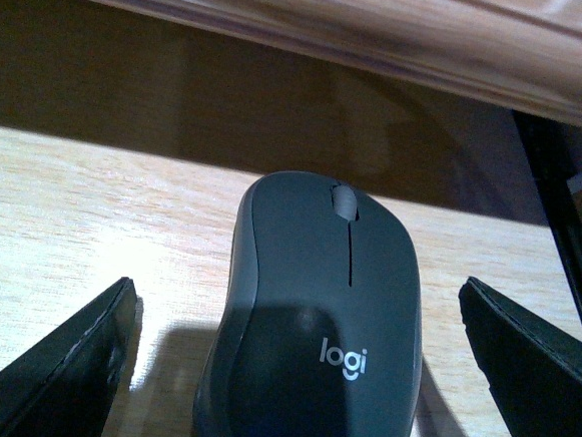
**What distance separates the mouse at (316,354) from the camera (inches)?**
About 3.5 inches

